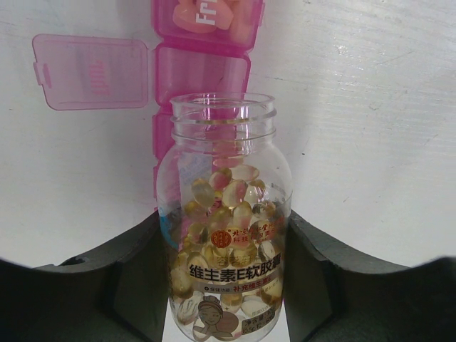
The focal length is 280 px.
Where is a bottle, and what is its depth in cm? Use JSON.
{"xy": [224, 181], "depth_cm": 8.9}
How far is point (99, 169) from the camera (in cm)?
17.2
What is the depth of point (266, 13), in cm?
12.0
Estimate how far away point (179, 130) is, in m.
0.09
